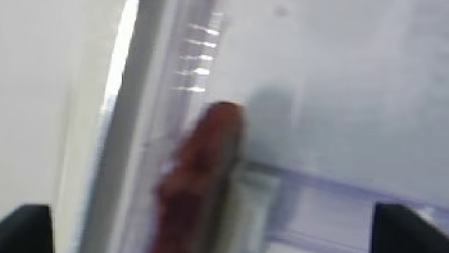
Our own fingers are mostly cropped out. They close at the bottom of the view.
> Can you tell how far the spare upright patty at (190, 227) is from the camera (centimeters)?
19.8cm
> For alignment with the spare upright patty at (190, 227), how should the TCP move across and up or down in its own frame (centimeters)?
0.6cm to the left and 3.7cm down
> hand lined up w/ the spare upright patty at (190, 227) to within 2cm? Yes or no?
no
